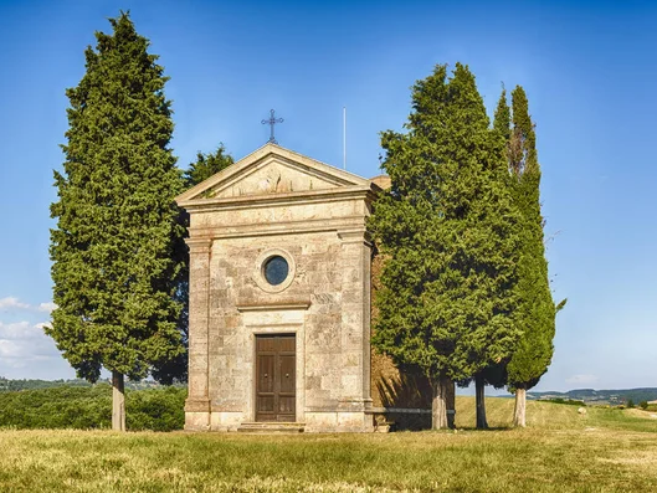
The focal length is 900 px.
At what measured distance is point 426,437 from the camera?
77.2 ft

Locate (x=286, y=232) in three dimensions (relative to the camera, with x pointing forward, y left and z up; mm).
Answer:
(30978, 1450, 469)

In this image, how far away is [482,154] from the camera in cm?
3026

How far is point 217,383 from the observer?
31184mm

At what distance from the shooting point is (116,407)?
3190 centimetres

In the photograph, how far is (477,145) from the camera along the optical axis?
30223 millimetres

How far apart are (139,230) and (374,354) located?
937cm

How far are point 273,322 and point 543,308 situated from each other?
10.1 m

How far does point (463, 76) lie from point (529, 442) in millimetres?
13952

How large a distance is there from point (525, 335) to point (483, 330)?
16.5 ft

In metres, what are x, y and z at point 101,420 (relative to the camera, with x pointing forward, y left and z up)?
(35.40, 8.95, -6.85)

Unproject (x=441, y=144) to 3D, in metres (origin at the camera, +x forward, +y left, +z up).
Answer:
(30.40, -3.79, 3.42)

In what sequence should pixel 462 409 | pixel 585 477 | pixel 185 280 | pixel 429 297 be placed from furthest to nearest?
1. pixel 462 409
2. pixel 185 280
3. pixel 429 297
4. pixel 585 477

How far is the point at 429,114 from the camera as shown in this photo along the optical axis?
30.9 m

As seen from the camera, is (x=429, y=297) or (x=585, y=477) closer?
(x=585, y=477)

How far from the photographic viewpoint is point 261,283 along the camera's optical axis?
31.1 meters

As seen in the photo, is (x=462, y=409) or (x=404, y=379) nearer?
(x=404, y=379)

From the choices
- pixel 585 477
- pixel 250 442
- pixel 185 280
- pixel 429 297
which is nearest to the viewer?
pixel 585 477

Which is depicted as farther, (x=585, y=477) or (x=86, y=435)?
(x=86, y=435)

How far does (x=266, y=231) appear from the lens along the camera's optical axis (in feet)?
102

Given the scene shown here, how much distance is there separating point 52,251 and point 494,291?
51.1ft

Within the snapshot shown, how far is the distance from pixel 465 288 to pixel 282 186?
7.30m

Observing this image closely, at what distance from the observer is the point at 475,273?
29437 millimetres
